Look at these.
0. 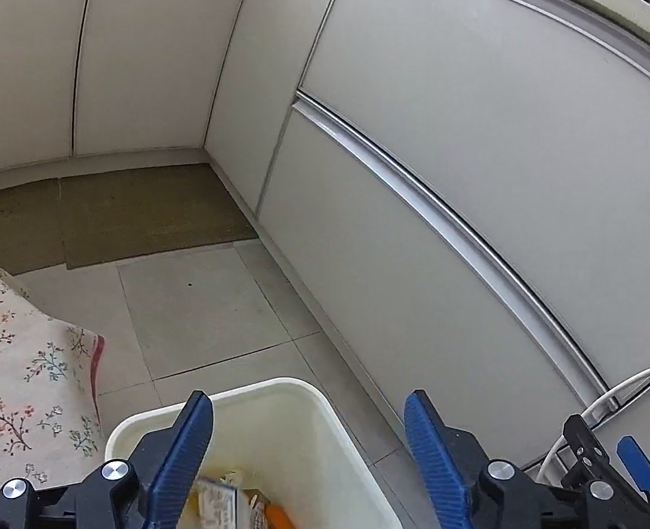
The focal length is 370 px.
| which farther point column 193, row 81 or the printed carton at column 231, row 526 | Point column 193, row 81. |
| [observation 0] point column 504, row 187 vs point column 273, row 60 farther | Point column 273, row 60. |
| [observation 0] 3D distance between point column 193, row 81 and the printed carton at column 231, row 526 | 101.4 cm. |
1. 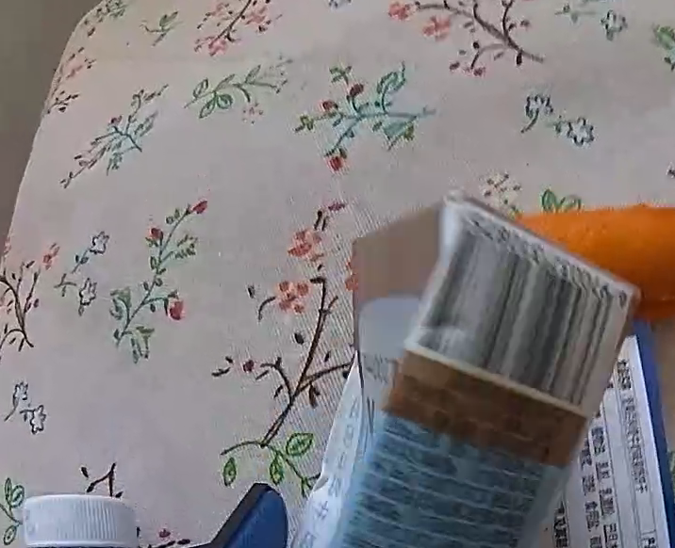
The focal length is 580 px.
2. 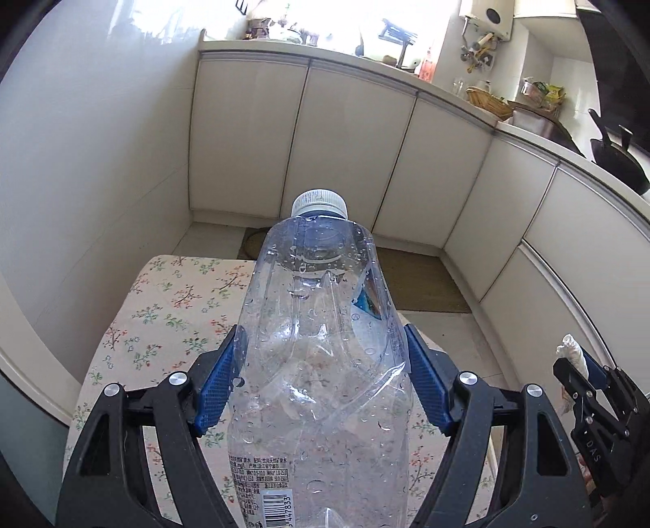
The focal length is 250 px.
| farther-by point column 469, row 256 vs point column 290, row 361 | 87.6 cm. |
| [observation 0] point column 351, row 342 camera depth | 64.9 cm. |
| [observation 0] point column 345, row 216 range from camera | 61.8 cm. |
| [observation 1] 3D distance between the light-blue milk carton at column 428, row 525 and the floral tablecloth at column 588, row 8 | 18.2 cm. |
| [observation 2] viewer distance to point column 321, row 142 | 82.3 cm. |
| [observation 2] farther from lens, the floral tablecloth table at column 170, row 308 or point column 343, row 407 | The floral tablecloth table at column 170, row 308. |
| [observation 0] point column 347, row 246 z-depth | 62.5 cm. |
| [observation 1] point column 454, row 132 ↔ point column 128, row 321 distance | 11.9 cm. |
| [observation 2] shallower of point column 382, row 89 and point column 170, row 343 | Point column 170, row 343. |
